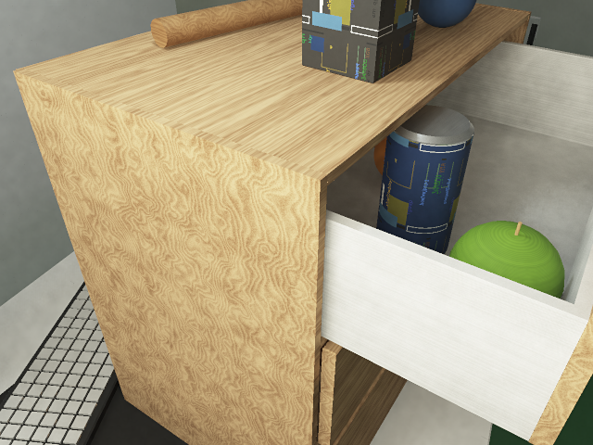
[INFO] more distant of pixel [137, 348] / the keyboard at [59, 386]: the keyboard at [59, 386]
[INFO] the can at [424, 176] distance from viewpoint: 14.8 inches
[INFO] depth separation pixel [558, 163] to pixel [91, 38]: 16.1 inches
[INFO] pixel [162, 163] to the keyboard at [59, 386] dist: 17.9 inches
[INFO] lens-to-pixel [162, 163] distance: 13.9 inches
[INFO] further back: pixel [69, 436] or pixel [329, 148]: pixel [69, 436]
